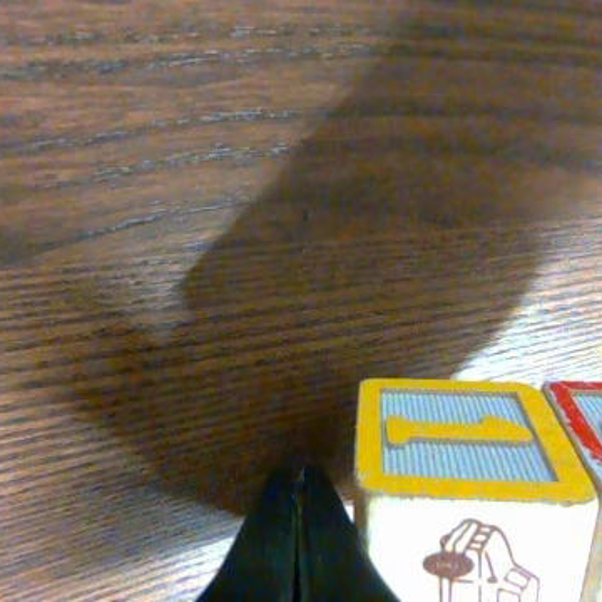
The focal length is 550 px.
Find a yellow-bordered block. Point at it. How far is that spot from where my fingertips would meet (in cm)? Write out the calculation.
Where the fingertips would meet: pixel (298, 494), depth: about 9.5 cm
Yellow-bordered block: pixel (475, 485), depth: about 6.9 cm
Ahead = object depth - fingertip depth = 6.9 - 9.5 = -2.6 cm
Right of the fingertips: about 2.3 cm
Down from the fingertips: about -1.0 cm
Distance = sqrt(ahead^2 + right^2 + down^2) = sqrt((-2.6)^2 + 2.3^2 + (-1.0)^2) = 3.6 cm
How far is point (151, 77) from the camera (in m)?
0.070
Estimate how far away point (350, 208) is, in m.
0.088
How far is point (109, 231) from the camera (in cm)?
7.3
